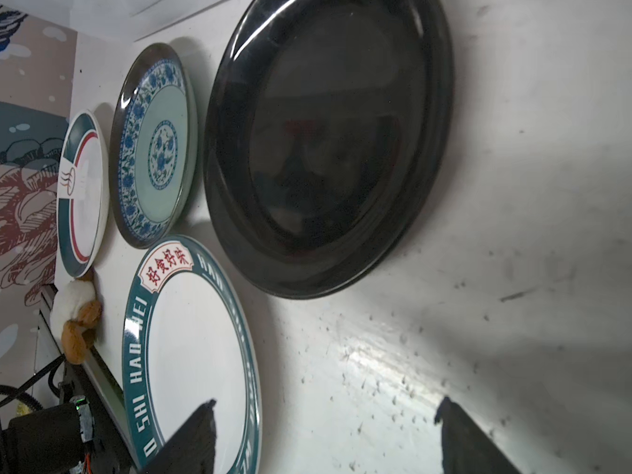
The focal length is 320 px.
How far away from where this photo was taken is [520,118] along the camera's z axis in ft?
0.333

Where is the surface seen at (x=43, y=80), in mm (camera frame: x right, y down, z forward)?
(-424, -228, 513)

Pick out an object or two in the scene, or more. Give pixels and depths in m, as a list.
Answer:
- countertop (563, 253): 0.094 m
- black plate (329, 131): 0.149 m

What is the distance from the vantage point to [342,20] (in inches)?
5.43

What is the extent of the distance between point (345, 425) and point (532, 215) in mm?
114

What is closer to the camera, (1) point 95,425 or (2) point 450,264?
(2) point 450,264

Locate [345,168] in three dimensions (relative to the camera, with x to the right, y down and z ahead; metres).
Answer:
(0.014, -0.029, 0.143)

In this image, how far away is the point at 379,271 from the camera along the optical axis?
0.136 meters

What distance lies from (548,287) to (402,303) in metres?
0.050

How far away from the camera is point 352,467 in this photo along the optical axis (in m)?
0.142

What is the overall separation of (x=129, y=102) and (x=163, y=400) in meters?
0.244

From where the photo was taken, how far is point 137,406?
26.6 cm

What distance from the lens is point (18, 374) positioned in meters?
0.581

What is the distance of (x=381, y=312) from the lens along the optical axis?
135mm

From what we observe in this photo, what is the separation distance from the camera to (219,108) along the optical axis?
184mm

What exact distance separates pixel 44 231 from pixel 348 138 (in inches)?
24.84

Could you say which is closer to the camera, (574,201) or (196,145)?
(574,201)

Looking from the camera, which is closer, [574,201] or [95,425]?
[574,201]
